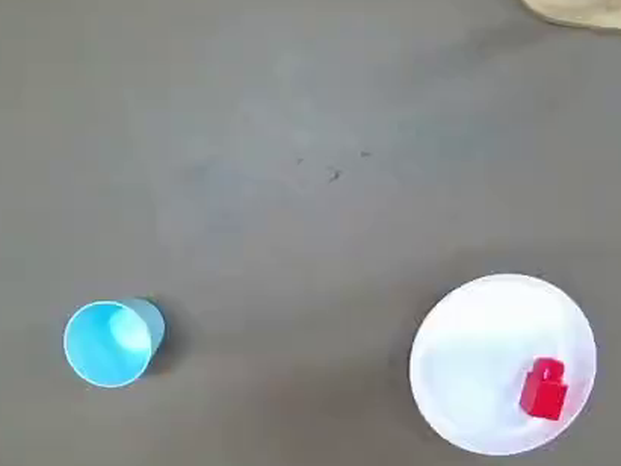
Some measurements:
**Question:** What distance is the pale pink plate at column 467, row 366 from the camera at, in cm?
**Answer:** 58.4 cm

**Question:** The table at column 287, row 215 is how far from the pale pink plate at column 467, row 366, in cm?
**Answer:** 23.2 cm

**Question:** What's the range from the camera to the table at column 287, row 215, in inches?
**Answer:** 22.2 in

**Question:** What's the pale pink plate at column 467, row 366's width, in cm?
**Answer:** 18.6 cm

